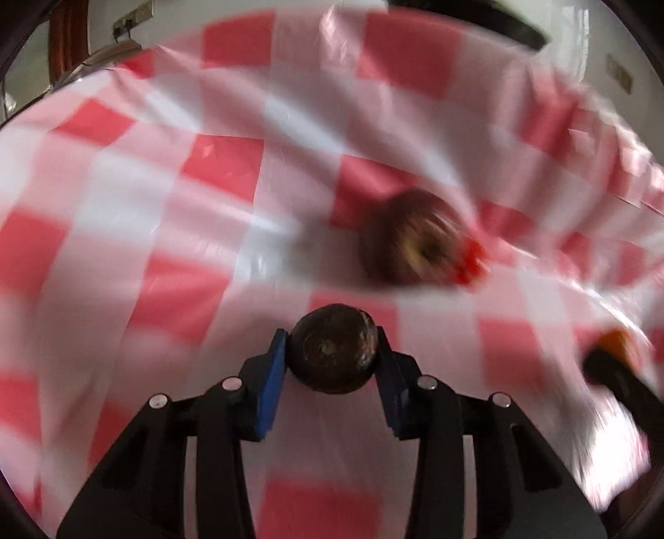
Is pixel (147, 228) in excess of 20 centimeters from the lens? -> No
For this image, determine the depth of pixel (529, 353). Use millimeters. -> Approx. 134 millimeters
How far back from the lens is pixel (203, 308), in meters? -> Approx. 0.148 meters
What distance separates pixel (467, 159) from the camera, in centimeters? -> Approx. 14.7 centimeters
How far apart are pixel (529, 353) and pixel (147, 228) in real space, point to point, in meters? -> Approx. 0.260 meters
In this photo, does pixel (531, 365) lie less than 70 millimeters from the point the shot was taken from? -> No
